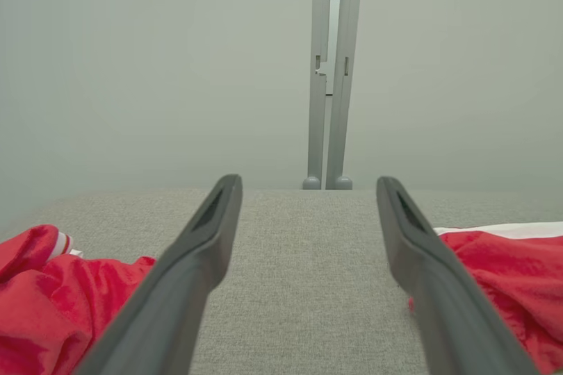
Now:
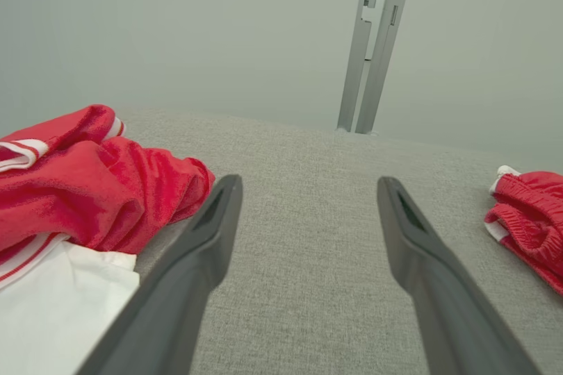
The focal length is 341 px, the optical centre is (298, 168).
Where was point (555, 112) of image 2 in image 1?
[513, 137]
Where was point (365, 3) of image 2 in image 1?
[318, 58]
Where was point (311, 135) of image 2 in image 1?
[274, 202]
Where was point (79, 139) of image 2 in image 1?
[19, 269]
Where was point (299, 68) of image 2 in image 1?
[262, 125]
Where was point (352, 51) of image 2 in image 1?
[311, 103]
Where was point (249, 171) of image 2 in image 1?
hidden
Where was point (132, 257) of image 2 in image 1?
out of view
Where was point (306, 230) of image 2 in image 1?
[268, 322]
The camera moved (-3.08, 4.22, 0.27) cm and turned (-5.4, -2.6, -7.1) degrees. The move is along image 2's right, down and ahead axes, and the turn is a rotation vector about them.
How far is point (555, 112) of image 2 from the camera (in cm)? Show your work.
Match in image 1: (513, 137)
Lens distortion: small
With the camera's turn undone = (513, 137) rotated by (5.4, 2.6, 7.1) degrees = (542, 132)
Parallax in y = 132 - 112 = 20 px
Pixels from centre = 132 - 168 = -36 px
Depth = (focal length * move down - pixels from centre * move ahead) / parallax = (341 * 4.22 - (-36) * 0.27) / 20 = (1439.02 - (-9.72)) / 20 = 1448.74 / 20 = 72.4 cm
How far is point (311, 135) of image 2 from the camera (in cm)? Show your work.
Match in image 1: (274, 202)
Lens distortion: small
With the camera's turn undone = (274, 202) rotated by (5.4, 2.6, 7.1) degrees = (288, 168)
Parallax in y = 168 - 135 = 33 px
Pixels from centre = 168 - 168 = 0 px
Depth = (focal length * move down - pixels from centre * move ahead) / parallax = (341 * 4.22 - 0 * 0.27) / 33 = (1439.02 - 0) / 33 = 1439.02 / 33 = 43.6 cm
